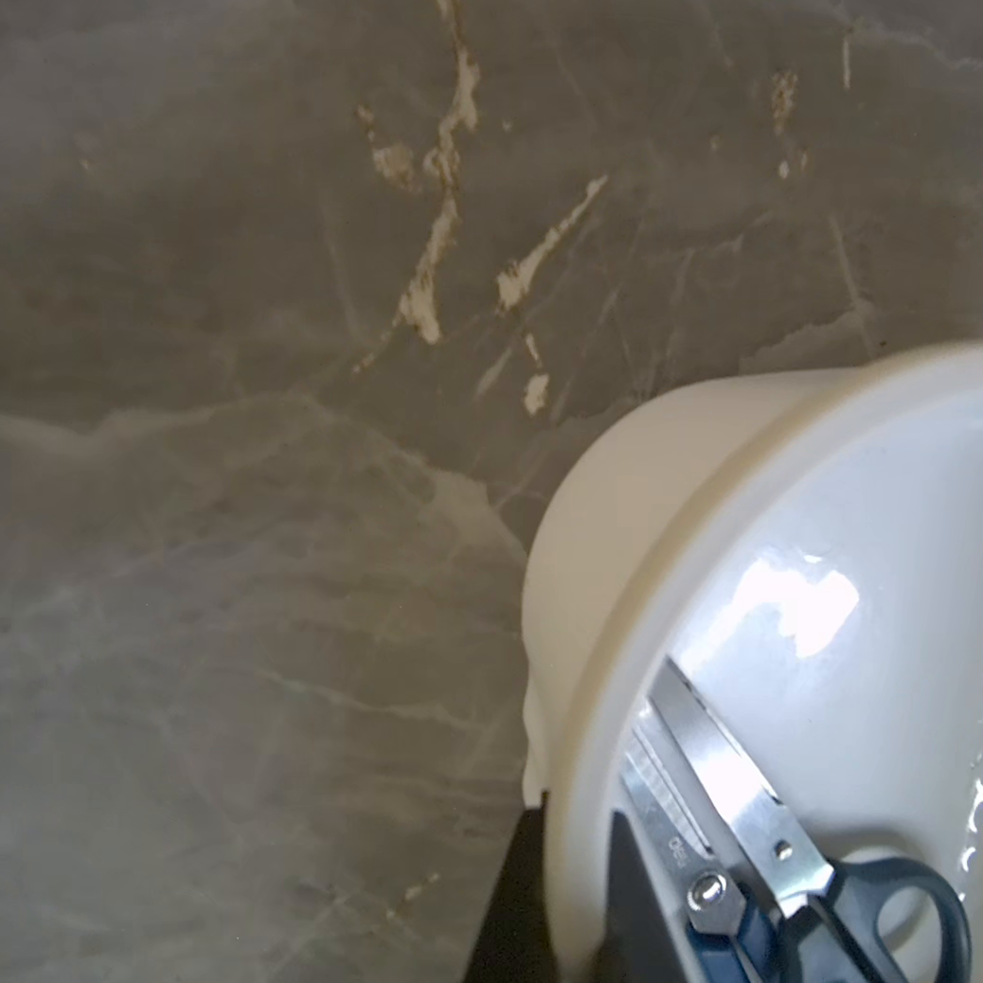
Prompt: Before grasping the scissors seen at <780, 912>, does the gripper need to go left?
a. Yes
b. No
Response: b.

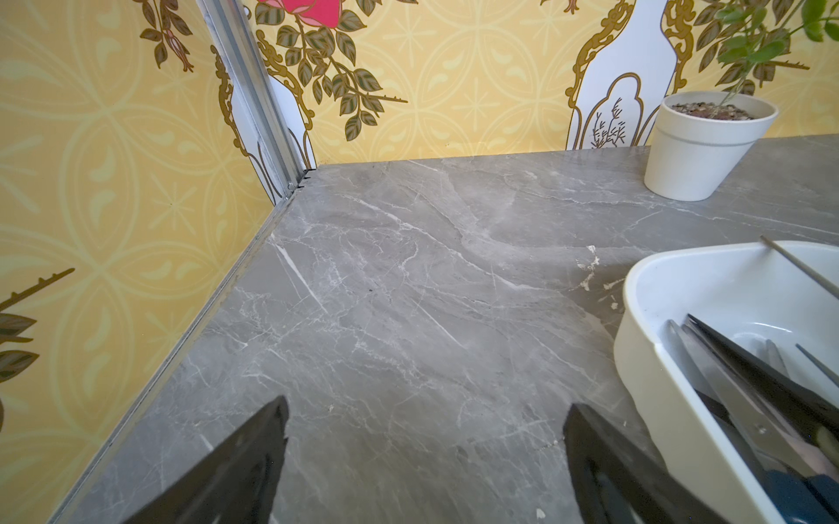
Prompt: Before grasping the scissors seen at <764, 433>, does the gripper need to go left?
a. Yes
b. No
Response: b.

